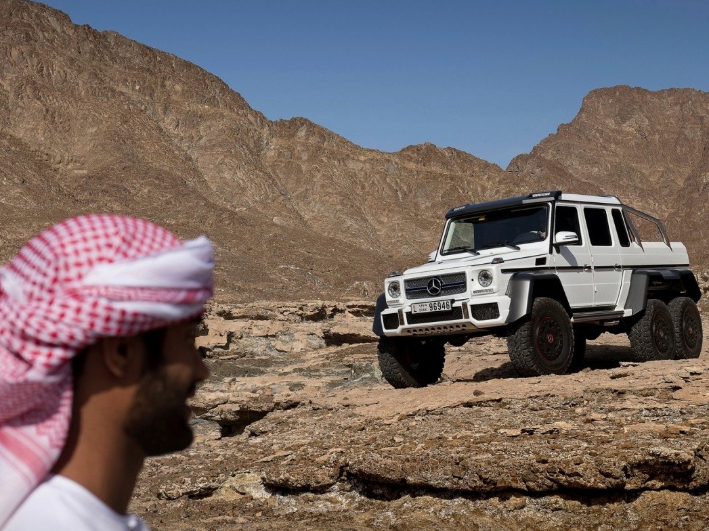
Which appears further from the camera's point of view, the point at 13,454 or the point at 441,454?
the point at 441,454

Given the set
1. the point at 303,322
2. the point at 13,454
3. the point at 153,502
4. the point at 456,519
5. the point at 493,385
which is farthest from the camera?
the point at 303,322

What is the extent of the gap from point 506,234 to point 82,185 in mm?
55091

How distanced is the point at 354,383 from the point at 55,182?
174 feet

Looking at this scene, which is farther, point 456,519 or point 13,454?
point 456,519

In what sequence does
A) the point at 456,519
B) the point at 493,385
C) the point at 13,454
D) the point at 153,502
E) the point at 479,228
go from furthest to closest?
the point at 479,228 → the point at 493,385 → the point at 153,502 → the point at 456,519 → the point at 13,454

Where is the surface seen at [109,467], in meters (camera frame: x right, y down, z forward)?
(-0.39, 0.32, 1.43)

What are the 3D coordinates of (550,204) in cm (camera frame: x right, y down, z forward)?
(211, -66, 968)

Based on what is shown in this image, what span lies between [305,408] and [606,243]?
3991 millimetres

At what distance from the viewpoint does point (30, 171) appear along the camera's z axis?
58.9 meters

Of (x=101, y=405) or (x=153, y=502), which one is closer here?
(x=101, y=405)

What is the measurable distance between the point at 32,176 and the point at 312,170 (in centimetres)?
2574

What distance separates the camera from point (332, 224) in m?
72.0

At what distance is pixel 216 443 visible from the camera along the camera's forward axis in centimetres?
849

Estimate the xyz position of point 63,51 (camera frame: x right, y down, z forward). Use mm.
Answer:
(-23598, -17342, 72530)

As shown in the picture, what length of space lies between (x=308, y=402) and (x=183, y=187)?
2196 inches

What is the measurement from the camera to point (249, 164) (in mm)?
71855

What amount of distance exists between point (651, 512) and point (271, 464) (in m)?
2.69

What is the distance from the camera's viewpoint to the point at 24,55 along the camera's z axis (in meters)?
69.0

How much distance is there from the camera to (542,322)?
9.02 meters

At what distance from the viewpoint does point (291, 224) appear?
221ft

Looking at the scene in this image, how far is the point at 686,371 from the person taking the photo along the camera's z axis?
785 cm

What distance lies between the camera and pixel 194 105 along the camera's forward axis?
7582 cm
